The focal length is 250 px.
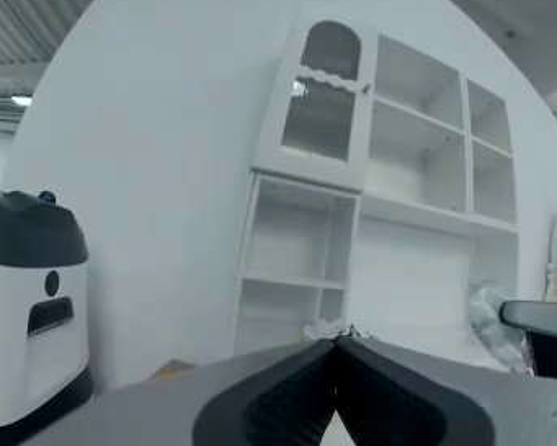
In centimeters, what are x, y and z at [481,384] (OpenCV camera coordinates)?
(5.8, 5.1, 5.1)

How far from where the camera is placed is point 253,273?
59.6cm

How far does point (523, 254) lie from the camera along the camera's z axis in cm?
91.8

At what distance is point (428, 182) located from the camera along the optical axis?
87.8 centimetres

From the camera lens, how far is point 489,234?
761 mm

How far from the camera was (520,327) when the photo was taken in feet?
0.481

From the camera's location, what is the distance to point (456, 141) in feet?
2.388

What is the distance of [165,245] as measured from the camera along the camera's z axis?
32.22 inches

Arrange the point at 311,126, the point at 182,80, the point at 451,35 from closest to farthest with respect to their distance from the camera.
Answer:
the point at 311,126, the point at 182,80, the point at 451,35

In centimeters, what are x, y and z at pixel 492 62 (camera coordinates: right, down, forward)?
(139.6, -111.2, 107.6)

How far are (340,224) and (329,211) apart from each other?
11.8cm

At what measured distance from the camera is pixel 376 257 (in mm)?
861

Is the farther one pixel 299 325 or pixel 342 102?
pixel 299 325

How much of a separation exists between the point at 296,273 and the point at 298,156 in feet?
1.337

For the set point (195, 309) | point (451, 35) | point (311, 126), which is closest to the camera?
point (311, 126)

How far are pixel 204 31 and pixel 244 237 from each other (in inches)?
37.59

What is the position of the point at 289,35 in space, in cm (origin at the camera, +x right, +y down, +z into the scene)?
(1.1, -59.2, 66.7)

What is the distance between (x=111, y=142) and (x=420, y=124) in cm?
112.4

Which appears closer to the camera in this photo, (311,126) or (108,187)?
(311,126)

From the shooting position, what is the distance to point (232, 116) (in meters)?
0.882

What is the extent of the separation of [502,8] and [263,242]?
559.8 centimetres

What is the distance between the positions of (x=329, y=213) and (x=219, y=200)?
379 mm

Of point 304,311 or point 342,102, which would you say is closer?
point 342,102
